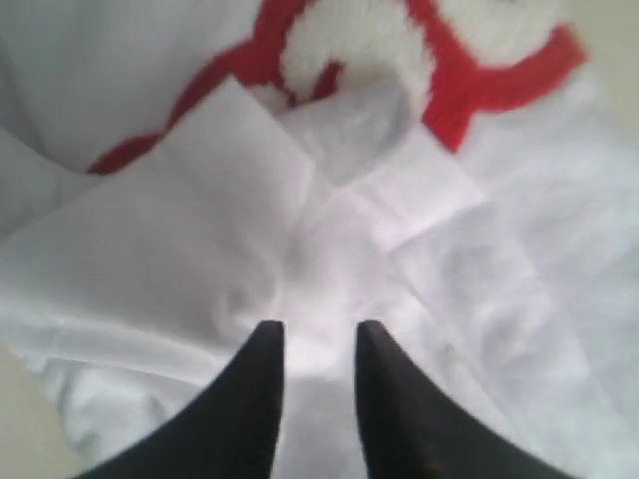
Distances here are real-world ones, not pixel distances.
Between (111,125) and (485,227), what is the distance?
0.118 meters

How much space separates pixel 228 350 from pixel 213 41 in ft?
0.302

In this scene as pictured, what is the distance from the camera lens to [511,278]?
5.90 inches

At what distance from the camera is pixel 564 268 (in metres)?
0.153

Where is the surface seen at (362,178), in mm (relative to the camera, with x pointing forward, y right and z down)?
(146, 13, -12)

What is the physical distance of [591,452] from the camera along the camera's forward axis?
0.148m

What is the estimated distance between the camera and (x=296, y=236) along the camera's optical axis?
14.6cm

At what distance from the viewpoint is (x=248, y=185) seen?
146 mm

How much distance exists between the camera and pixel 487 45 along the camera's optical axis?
0.152m

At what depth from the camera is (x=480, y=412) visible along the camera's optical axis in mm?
147

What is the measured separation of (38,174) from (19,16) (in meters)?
0.049

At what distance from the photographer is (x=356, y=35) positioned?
15.0 cm

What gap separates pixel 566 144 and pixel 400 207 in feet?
0.183

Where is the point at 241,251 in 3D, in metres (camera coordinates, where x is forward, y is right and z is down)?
(0.144, -0.022, 0.009)

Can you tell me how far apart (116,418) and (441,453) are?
10.9 centimetres

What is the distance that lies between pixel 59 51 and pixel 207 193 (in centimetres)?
6.3

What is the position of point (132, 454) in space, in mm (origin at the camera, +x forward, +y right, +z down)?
(65, -24, 31)

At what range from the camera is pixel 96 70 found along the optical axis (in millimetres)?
151
